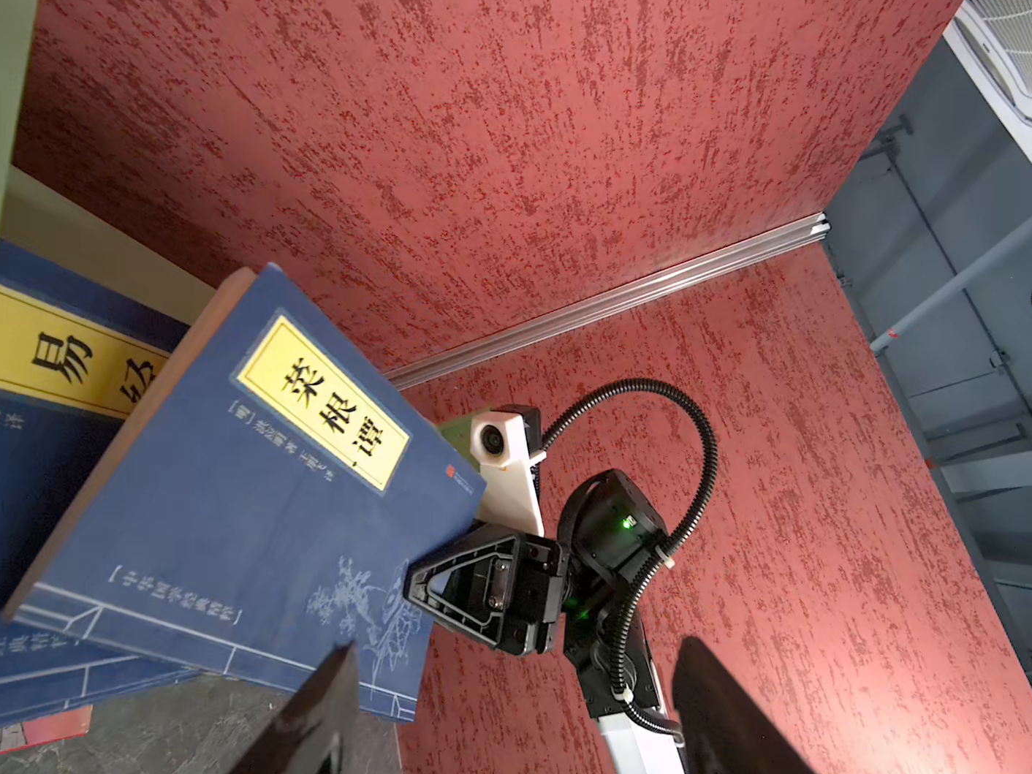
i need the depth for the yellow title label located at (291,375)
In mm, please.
198 millimeters
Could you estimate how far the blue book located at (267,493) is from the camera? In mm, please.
194 millimeters
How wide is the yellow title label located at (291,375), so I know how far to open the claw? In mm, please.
28 millimeters
